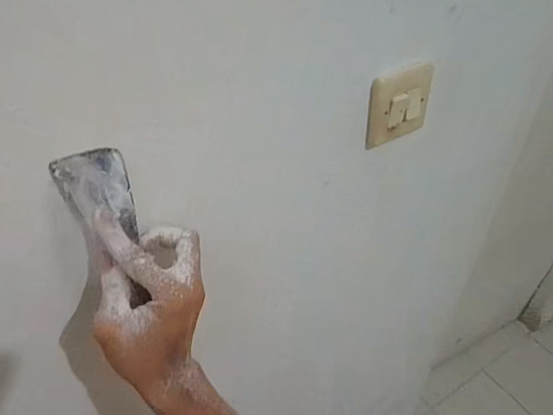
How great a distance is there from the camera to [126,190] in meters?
0.305

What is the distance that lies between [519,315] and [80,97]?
1.843 m

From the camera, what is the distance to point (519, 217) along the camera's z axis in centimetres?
161.0

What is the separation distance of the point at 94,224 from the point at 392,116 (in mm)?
315

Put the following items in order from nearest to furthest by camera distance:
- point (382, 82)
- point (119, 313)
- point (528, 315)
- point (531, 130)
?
point (119, 313)
point (382, 82)
point (531, 130)
point (528, 315)

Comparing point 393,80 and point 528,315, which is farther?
point 528,315

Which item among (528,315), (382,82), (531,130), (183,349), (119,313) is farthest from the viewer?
(528,315)

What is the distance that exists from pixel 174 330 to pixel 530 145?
159.1 cm

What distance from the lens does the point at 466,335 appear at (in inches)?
67.43

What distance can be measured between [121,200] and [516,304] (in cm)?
186.7

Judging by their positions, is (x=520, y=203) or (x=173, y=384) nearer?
(x=173, y=384)

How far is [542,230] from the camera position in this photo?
4.970 ft

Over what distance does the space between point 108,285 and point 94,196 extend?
0.230ft

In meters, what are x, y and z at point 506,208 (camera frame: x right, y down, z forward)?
(0.967, 0.004, 1.649)

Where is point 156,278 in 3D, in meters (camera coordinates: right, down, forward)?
(-0.092, 0.055, 0.300)

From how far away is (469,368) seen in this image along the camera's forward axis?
63.28 inches

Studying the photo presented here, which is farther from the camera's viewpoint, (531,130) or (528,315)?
(528,315)

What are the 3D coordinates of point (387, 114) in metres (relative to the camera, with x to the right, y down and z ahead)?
(0.119, -0.100, 0.420)

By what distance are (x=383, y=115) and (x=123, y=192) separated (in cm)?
27.5

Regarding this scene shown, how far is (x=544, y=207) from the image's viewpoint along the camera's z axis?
1.478 meters

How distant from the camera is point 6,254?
0.376 meters

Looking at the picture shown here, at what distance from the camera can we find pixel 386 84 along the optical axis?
1.312 feet

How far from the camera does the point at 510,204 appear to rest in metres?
1.617
